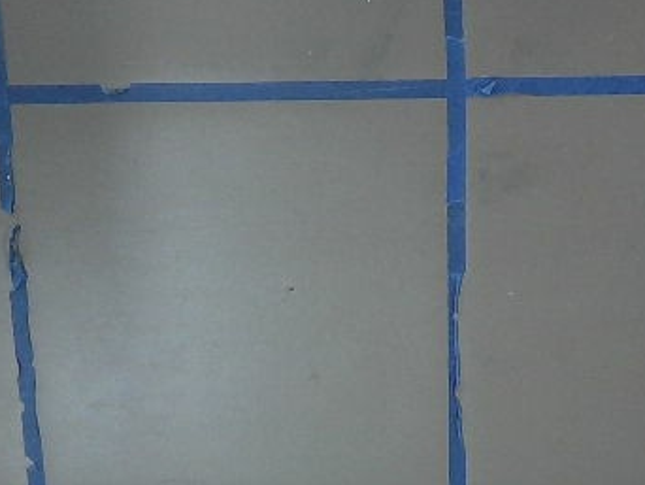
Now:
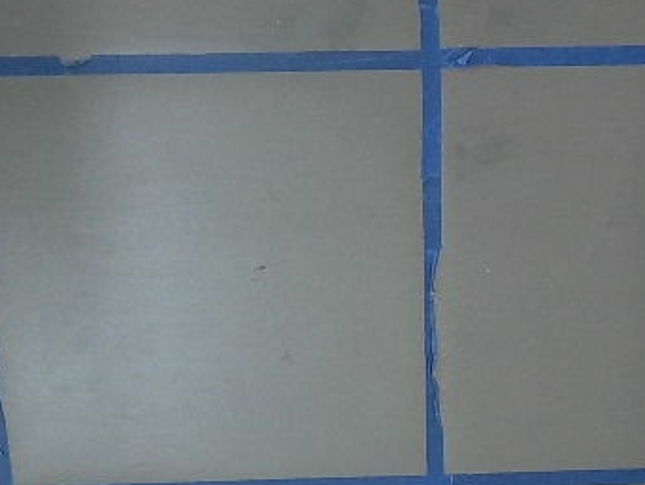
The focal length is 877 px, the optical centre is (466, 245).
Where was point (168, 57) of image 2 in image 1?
[204, 86]
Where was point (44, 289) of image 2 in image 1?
[81, 309]
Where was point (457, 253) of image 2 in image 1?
[480, 277]
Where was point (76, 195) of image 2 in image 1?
[113, 218]
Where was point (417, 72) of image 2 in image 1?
[443, 101]
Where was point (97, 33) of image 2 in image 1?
[136, 62]
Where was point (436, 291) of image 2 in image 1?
[460, 313]
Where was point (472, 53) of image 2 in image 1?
[496, 83]
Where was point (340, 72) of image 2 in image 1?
[369, 101]
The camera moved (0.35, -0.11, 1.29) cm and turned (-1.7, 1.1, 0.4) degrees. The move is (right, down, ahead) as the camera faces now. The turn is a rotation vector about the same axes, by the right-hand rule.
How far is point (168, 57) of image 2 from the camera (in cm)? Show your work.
In image 1: (204, 86)
Lens distortion: small
Without the rotation = (204, 86) rotated by (1.7, -1.1, -0.4) degrees = (183, 60)
Disparity in x = 183 - 168 = 15 px
Pixels from centre = 183 - 466 = -283 px
Depth = (focal length · move right - pixels from centre · move ahead) / disparity = (877 · 0.35 - (-283) · 1.29) / 15 = (306.95 - (-365.07)) / 15 = 672.02 / 15 = 44.8 cm
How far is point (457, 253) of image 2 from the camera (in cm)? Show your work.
In image 1: (480, 277)
Lens distortion: small
Without the rotation = (480, 277) rotated by (1.7, -1.1, -0.4) degrees = (463, 251)
Disparity in x = 463 - 457 = 6 px, too small to triangulate
Estimated depth ≈ 47.9 cm
